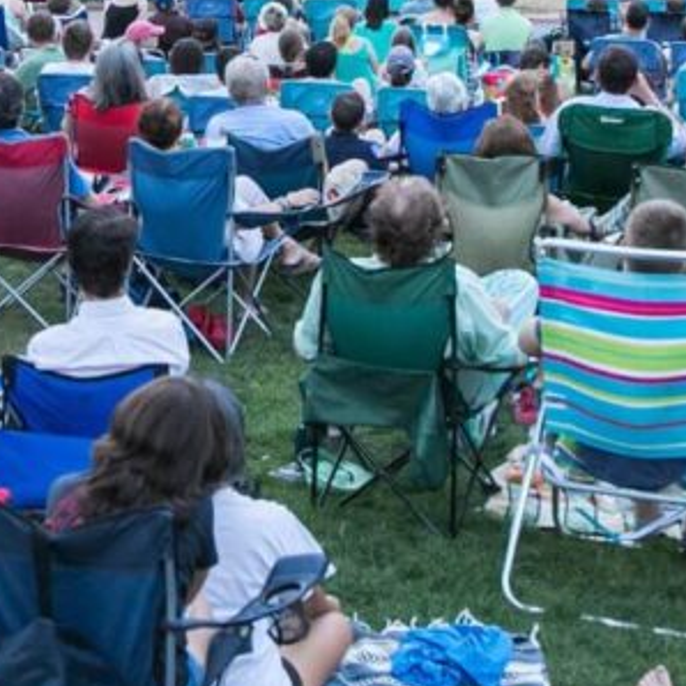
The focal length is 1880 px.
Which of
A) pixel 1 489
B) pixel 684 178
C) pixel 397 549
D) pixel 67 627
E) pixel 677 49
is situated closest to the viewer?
pixel 67 627

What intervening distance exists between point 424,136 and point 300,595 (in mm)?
4528

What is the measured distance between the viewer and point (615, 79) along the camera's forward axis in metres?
7.96

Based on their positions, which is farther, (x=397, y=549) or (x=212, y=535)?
(x=397, y=549)

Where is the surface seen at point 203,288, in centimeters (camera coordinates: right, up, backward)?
(-55, 22, -749)

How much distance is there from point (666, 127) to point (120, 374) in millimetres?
3975

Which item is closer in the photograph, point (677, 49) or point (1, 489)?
point (1, 489)

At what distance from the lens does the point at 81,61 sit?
9.55 metres

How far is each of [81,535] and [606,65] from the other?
4944 millimetres

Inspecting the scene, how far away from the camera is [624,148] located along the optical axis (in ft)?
25.9

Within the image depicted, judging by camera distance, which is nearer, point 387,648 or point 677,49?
point 387,648

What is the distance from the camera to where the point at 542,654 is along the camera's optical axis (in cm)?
474

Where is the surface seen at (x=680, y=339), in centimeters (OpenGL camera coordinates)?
(87, 1, -485)

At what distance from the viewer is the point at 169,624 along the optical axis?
11.5ft

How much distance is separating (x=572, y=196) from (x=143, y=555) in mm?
4878

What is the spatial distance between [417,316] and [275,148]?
241 centimetres

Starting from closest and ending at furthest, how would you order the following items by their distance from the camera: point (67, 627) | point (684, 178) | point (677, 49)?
1. point (67, 627)
2. point (684, 178)
3. point (677, 49)

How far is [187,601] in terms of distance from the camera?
3.85 metres

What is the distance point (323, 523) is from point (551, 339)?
39.7 inches

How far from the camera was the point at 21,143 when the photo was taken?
7130 millimetres

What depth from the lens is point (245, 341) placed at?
747 cm

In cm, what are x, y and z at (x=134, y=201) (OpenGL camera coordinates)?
(-78, 53, -704)

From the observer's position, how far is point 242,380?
6.98 metres
